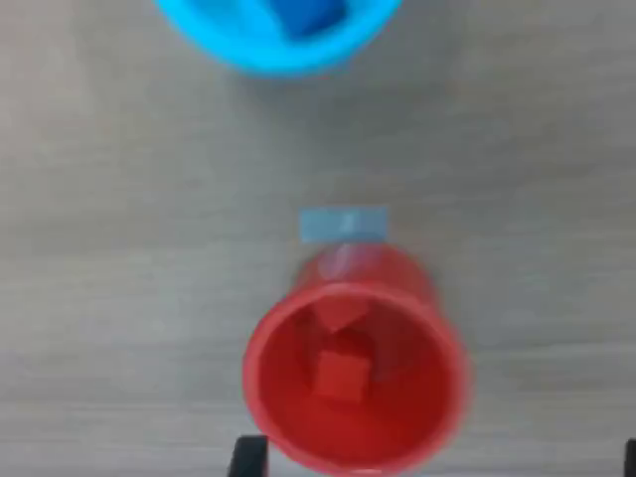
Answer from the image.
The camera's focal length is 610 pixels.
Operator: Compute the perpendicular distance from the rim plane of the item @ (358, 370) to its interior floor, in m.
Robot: 0.073 metres
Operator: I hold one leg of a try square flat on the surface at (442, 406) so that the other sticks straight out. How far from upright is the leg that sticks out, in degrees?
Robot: 81 deg
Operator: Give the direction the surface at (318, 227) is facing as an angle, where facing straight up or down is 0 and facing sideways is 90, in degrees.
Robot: 0 deg
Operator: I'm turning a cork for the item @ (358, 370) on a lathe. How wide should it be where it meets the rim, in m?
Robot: 0.084 metres
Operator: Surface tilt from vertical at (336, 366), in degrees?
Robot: 74 deg
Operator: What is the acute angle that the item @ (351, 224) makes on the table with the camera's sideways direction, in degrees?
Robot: 2 deg
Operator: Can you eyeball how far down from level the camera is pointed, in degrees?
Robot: 68 deg
